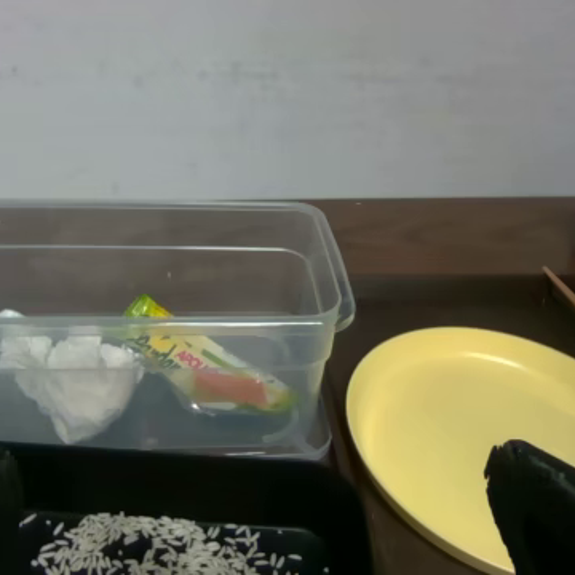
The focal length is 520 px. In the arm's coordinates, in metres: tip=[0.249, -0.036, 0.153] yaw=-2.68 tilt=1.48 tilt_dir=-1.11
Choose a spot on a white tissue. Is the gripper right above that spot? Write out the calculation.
White tissue: pixel (79, 374)
Spot straight below the gripper: below the image
Offset right in the image ≈ -0.079 m
Offset up in the image ≈ 0.132 m
Image right, in the arm's axes = (cos(yaw), sin(yaw)) = (cos(-2.68), sin(-2.68)) = (-0.895, -0.445)
Image up, in the arm's axes = (-sin(yaw), cos(yaw)) = (0.445, -0.895)
Move = offset right × image right + offset up × image up = -0.079 × (-0.895, -0.445) + 0.132 × (0.445, -0.895) = (0.129, -0.083) m
Goal = tip + move = (0.249, -0.036) + (0.129, -0.083) = (0.378, -0.119) m
Distance to move = √(0.129² + (-0.083)²) = 0.153 m
Lined up (within 0.02 m)? 0.153 ≥ 0.02, so no
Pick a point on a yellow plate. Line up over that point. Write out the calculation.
Yellow plate: pixel (459, 390)
Spot straight below the gripper: below the image
Offset right in the image ≈ 0.148 m
Offset up in the image ≈ 0.194 m
Image right, in the arm's axes = (cos(yaw), sin(yaw)) = (cos(-2.68), sin(-2.68)) = (-0.895, -0.445)
Image up, in the arm's axes = (-sin(yaw), cos(yaw)) = (0.445, -0.895)
Move = offset right × image right + offset up × image up = 0.148 × (-0.895, -0.445) + 0.194 × (0.445, -0.895) = (-0.046, -0.239) m
Goal = tip + move = (0.249, -0.036) + (-0.046, -0.239) = (0.203, -0.275) m
Distance to move = √((-0.046)² + (-0.239)²) = 0.243 m
Lined up before the move (within 0.02 m)? 0.243 ≥ 0.02, so no
